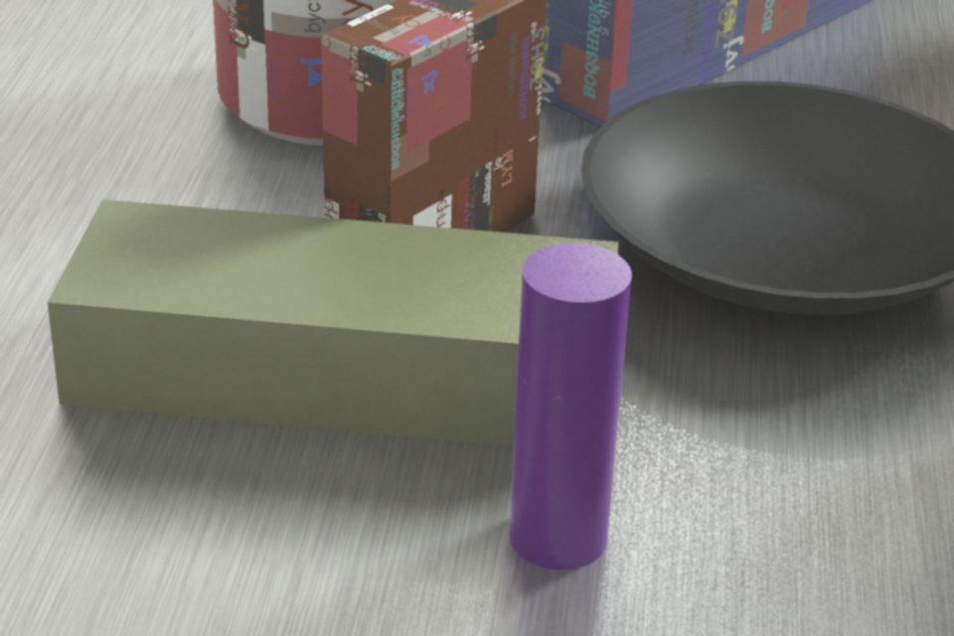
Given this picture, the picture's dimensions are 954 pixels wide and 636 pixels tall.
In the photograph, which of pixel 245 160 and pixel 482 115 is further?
pixel 245 160

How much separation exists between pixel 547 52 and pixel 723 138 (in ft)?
0.259

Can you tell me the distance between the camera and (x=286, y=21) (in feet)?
2.166

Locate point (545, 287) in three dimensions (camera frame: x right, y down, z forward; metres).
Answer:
(0.016, -0.007, 0.464)

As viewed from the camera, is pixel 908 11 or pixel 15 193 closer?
pixel 15 193

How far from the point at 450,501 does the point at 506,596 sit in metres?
0.041

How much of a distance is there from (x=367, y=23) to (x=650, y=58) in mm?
158

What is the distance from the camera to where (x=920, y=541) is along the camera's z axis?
1.711 ft

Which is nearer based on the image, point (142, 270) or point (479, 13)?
point (142, 270)

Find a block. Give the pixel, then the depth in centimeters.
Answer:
(294, 321), 53.6 centimeters

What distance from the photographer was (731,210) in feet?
2.151

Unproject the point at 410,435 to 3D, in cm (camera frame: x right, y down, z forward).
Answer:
(-1.9, 3.4, 55.3)

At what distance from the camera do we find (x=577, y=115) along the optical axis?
2.346ft

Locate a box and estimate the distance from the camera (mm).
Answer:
(434, 113), 588 mm

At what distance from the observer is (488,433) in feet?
1.802

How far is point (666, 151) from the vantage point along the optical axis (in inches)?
26.30

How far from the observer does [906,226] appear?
0.647 meters

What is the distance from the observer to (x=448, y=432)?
551 millimetres

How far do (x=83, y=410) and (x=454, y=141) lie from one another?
142 millimetres
